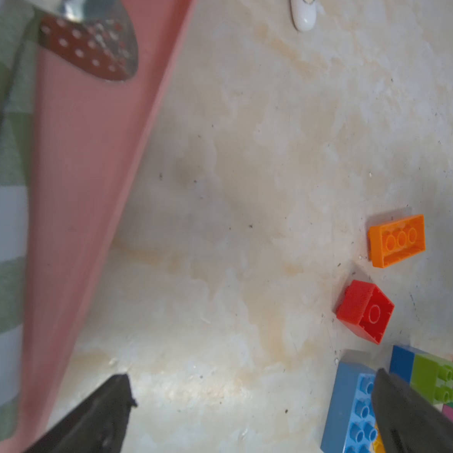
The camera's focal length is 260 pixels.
(1) What's the spacing between the jaw tips and the pink tray at pixel (95, 118)? Roughly is fine.
Solution: 5 inches.
(2) Estimate the gripper-frame move that brings the fingertips to the blue brick at pixel (351, 432).
1: left 3 inches / down 4 inches / forward 2 inches
2: right 3 inches / up 4 inches / forward 2 inches
3: left 3 inches / up 4 inches / forward 2 inches
4: right 3 inches / down 4 inches / forward 2 inches
Solution: 4
(3) For the orange brick at pixel (397, 237), what's the left/right correction for the gripper?
1: left 5 inches
2: right 5 inches
Solution: 2
(4) Given the gripper's current pointing direction, how far ahead of the fingertips is the orange brick at pixel (397, 237)?
1: 5 inches
2: 9 inches
Solution: 1
